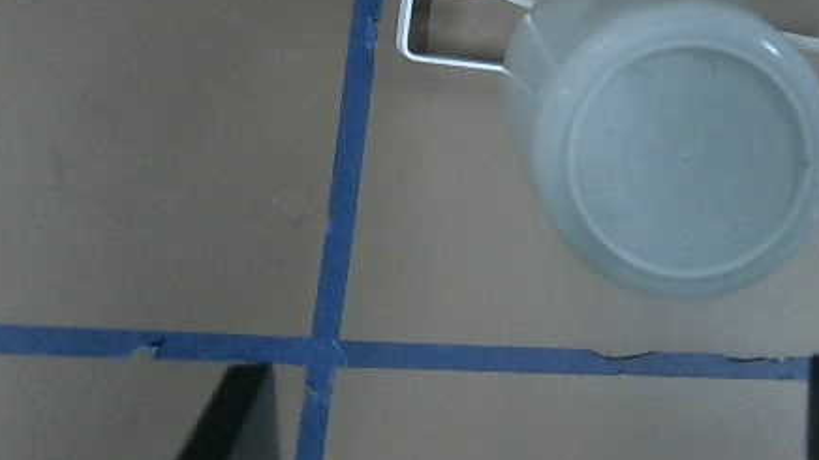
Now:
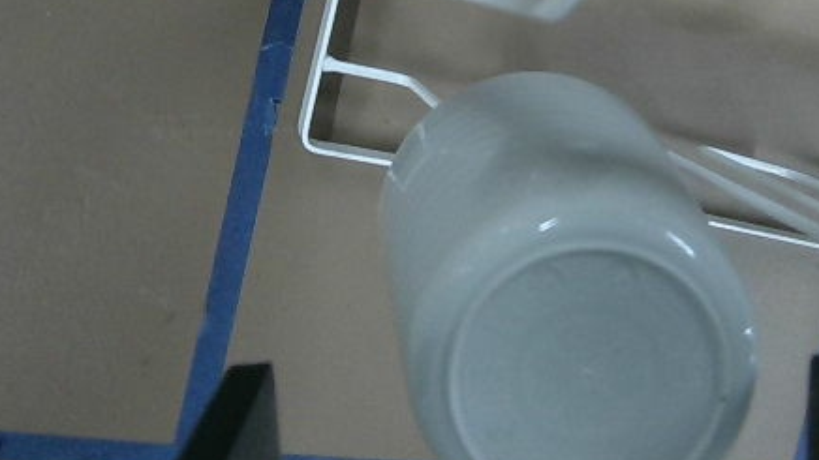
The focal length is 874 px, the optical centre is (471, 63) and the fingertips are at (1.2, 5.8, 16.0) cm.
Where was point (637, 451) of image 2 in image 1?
[738, 219]
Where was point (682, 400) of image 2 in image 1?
[771, 172]
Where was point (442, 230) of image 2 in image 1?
[548, 59]
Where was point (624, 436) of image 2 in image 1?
[724, 208]
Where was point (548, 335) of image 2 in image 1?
[648, 128]
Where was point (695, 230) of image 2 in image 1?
[766, 30]
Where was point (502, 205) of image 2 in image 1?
[598, 26]
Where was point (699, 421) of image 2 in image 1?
[789, 189]
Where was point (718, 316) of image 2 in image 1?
[792, 93]
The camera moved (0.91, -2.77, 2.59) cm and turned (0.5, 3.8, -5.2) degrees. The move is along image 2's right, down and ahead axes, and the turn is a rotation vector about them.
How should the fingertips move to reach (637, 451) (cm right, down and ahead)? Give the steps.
Same point in image 1: (738, 219)
Lens distortion: small
Corrected for the turn = (738, 219) rotated by (-0.5, -3.8, 5.2) degrees = (661, 245)
Parallax in y = 245 - 451 = -206 px
Pixels from centre = 245 - 63 = 182 px
Depth = (focal length * move down - pixels from centre * move ahead) / parallax = (874 * (-2.77) - 182 * 2.59) / (-206) = (-2420.98 - 471.38) / (-206) = -2892.36 / (-206) = 14.0 cm
Right of the camera = (x - centre x) * depth / focal length = (637 - 471) * 14.0 / 874 = 2.7 cm
Down from the camera = (y - centre y) * depth / focal length = (451 - 63) * 14.0 / 874 = 6.2 cm
From the fingertips = (right, down, depth) - fingertips = (2.7, 6.2, 14.0) - (1.2, 5.8, 16.0) = (1.5, 0.4, -2.0) cm
If I closed now, would that point be between the fingertips? yes
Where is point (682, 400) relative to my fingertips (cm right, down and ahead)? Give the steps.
Same point in image 1: (771, 172)
Lens distortion: small
Corrected for the turn = (771, 172) rotated by (-0.5, -3.8, 5.2) degrees = (697, 201)
Parallax in y = 201 - 400 = -199 px
Pixels from centre = 201 - 63 = 138 px
Depth = (focal length * move down - pixels from centre * move ahead) / parallax = (874 * (-2.77) - 138 * 2.59) / (-199) = (-2420.98 - 357.42) / (-199) = -2778.4 / (-199) = 14.0 cm
Right of the camera = (x - centre x) * depth / focal length = (682 - 471) * 14.0 / 874 = 3.4 cm
Down from the camera = (y - centre y) * depth / focal length = (400 - 63) * 14.0 / 874 = 5.4 cm
From the fingertips = (right, down, depth) - fingertips = (3.4, 5.4, 14.0) - (1.2, 5.8, 16.0) = (2.2, -0.4, -2.0) cm
If I closed now, would that point be between the fingertips? maybe
